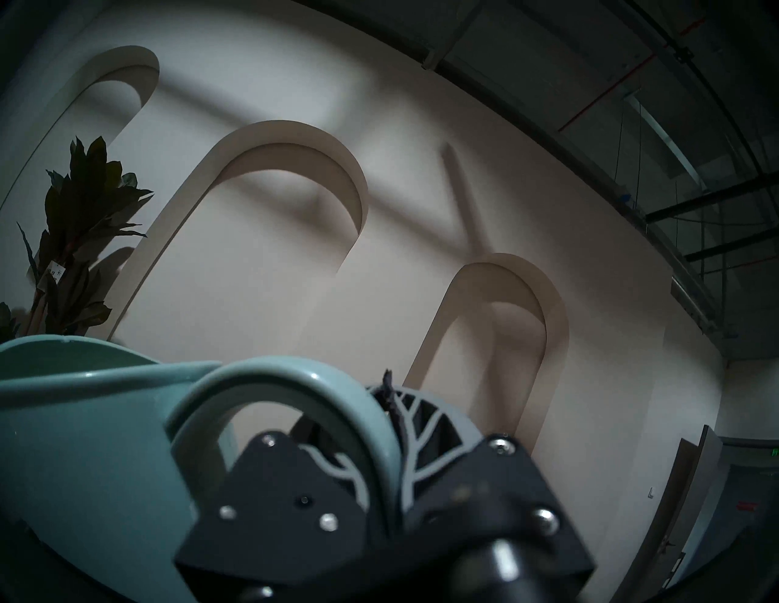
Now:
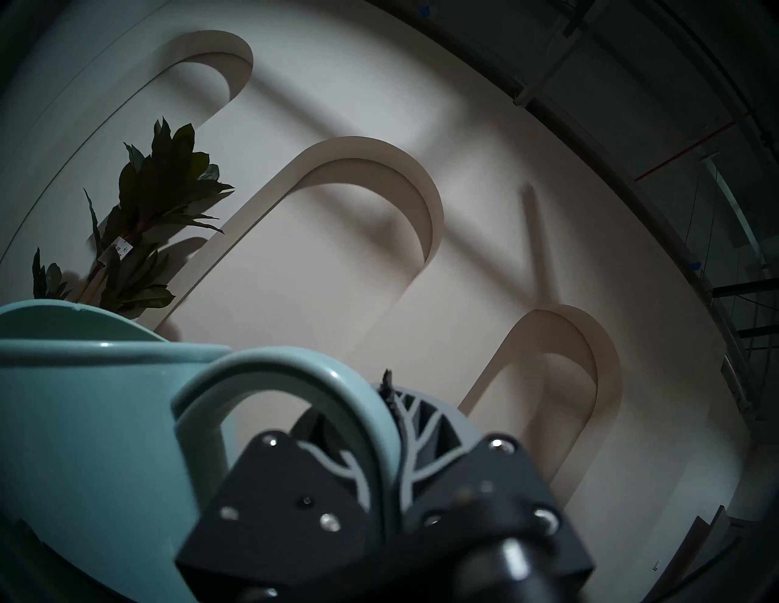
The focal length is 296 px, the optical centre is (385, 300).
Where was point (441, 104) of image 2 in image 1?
[350, 78]
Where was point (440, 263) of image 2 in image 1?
[371, 232]
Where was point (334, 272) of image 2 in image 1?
[269, 259]
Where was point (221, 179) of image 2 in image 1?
[139, 186]
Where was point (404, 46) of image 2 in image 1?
[307, 28]
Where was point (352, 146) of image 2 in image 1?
[267, 132]
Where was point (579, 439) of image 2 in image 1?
[537, 378]
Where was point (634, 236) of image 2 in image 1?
[558, 179]
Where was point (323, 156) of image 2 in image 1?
[239, 146]
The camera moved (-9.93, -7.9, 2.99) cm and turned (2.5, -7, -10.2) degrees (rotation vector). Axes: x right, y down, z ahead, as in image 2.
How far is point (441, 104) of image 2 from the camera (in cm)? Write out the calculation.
Same point in image 1: (350, 78)
Lens distortion: too large to triangulate
Estimated depth ~ 151.7 cm
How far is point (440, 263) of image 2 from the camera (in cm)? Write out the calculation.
Same point in image 1: (371, 232)
Lens distortion: small
Corrected for the turn = (371, 232) rotated by (-2.5, 7, 10.2) degrees = (418, 247)
Parallax in x = 418 - 440 = -22 px
Pixels from centre = 418 - 385 = 33 px
Depth = (focal length * move right - pixels from centre * move ahead) / parallax = (296 * (-9.93) - 33 * 2.99) / (-22) = (-2939.28 - 98.67) / (-22) = -3037.95 / (-22) = 138.1 cm
